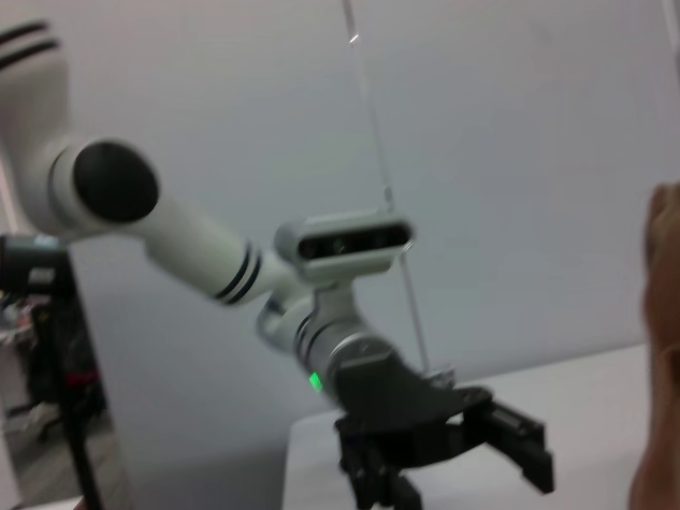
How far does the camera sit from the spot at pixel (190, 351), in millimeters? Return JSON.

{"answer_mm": 842}

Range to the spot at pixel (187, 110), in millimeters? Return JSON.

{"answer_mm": 820}

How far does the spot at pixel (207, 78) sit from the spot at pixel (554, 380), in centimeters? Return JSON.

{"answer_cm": 56.3}

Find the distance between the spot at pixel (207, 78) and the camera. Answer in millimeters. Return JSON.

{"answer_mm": 818}

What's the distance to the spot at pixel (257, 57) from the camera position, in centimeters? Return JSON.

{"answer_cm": 81.9}

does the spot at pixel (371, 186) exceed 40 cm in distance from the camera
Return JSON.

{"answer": true}

